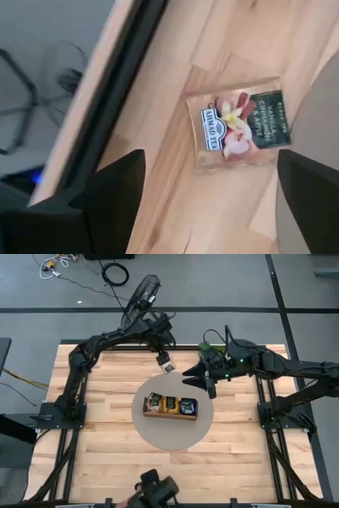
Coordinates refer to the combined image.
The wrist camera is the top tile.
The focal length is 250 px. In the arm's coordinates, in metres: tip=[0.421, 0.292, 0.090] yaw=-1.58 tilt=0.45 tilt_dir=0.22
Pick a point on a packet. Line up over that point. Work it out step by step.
Packet: at (241, 122)
Where the gripper would land: (216, 152)
Gap right in the image ≈ 0.020 m
Gap up in the image ≈ 0.024 m
Image right, in the arm's axes = (cos(yaw), sin(yaw)) = (cos(-1.58), sin(-1.58)) = (-0.009, -1.000)
Image up, in the arm's axes = (-sin(yaw), cos(yaw)) = (1.000, -0.009)
Move = gap right · image right + gap up · image up = 0.020 · (-0.009, -1.000) + 0.024 · (1.000, -0.009) = (0.024, -0.020) m
Goal = tip + move = (0.421, 0.292) + (0.024, -0.020) = (0.445, 0.272) m
Distance to move = √(0.024² + (-0.020)²) = 0.031 m
Lined up before moving (within 0.02 m)? 0.031 ≥ 0.02, so no
